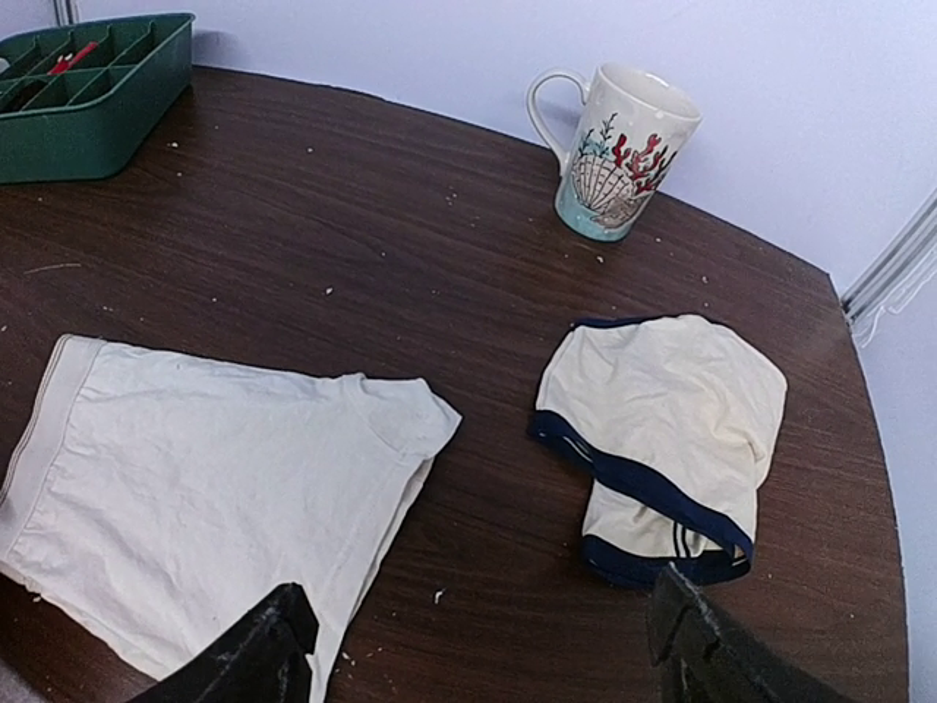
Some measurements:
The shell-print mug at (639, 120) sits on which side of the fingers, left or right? Right
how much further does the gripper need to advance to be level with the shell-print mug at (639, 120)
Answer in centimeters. Approximately 30.1 cm
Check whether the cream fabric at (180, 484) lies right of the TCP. No
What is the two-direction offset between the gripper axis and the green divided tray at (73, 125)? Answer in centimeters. Left 33.0 cm, up 14.0 cm
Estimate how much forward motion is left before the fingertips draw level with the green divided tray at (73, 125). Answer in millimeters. Approximately 268 mm
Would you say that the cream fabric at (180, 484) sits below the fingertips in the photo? No
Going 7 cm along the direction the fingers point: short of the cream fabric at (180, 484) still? Yes
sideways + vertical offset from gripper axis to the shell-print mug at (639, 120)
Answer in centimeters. Right 11.7 cm, up 10.9 cm
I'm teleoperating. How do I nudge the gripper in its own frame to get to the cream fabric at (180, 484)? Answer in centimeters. Left 15.4 cm, down 6.4 cm, forward 10.8 cm
